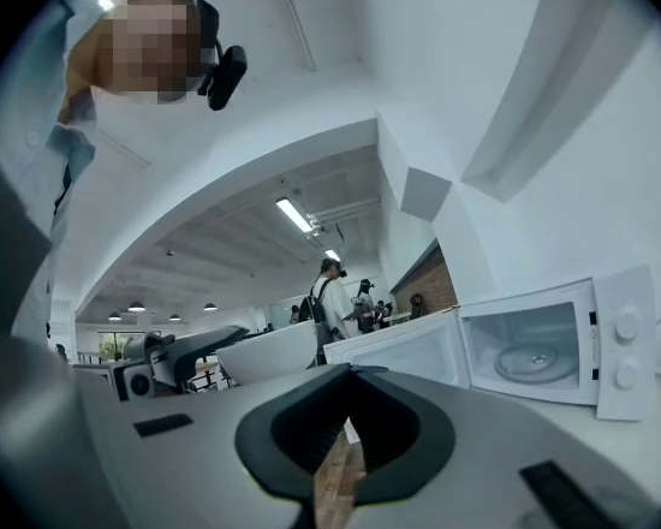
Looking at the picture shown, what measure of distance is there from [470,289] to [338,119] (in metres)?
1.191

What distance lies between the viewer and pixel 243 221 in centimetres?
328.7

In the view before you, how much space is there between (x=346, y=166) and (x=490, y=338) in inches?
101.14

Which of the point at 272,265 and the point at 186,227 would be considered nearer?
the point at 186,227

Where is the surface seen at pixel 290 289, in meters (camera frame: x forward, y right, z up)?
(4.568, -1.030, -0.620)

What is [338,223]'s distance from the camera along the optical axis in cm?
355.8

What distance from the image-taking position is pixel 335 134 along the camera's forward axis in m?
0.986

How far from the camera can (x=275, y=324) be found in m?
4.452

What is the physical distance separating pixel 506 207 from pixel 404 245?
4.928ft

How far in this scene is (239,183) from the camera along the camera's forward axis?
1.199 m

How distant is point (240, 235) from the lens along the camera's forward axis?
3.617 meters

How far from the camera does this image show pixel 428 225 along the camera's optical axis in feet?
3.737

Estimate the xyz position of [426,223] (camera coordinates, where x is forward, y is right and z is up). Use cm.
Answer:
(116.7, 67.1, 30.3)

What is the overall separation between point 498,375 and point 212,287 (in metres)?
6.152

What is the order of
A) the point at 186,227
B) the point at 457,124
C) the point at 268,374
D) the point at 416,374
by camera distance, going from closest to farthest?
the point at 268,374 → the point at 416,374 → the point at 457,124 → the point at 186,227

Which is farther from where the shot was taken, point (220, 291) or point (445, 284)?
point (220, 291)

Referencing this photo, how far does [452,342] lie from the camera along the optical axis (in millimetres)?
375

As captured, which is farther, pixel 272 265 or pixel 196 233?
pixel 272 265

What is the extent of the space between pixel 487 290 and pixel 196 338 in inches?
32.27

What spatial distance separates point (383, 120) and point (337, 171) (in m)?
1.750

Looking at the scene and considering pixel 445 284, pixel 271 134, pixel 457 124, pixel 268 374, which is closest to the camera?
pixel 268 374

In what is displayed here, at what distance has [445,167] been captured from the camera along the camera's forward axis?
62.6 centimetres

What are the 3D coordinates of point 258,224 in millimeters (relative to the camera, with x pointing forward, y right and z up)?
(3473, -1412, 795)
